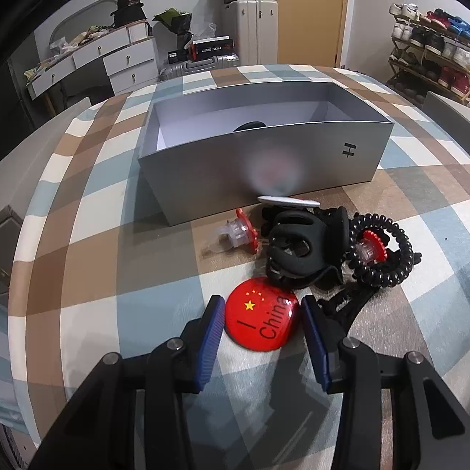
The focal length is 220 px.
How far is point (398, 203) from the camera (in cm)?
17.2
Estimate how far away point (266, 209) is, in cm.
15.2
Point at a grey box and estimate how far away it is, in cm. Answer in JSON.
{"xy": [323, 137], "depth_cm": 13.1}
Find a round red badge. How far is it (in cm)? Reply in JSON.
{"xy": [261, 312], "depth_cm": 11.8}
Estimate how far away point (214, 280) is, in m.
0.136
